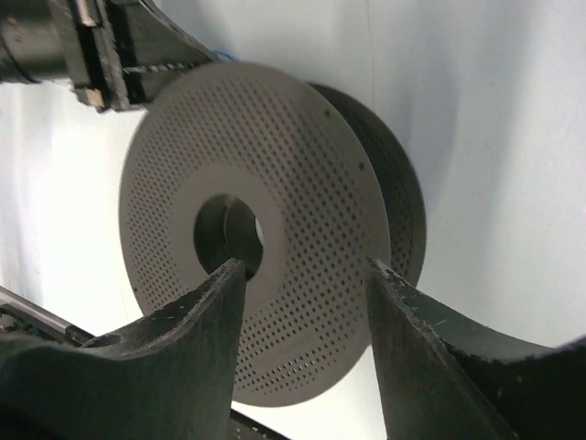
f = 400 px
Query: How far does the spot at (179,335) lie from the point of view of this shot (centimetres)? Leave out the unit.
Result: 7.7
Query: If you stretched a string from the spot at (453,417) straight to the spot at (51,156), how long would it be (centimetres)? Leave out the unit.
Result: 50.8
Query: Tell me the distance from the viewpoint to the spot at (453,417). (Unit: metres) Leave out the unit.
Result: 0.061
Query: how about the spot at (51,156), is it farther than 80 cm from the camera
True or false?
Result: False
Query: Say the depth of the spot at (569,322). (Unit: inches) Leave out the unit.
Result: 7.7
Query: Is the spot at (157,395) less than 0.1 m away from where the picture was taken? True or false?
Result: True
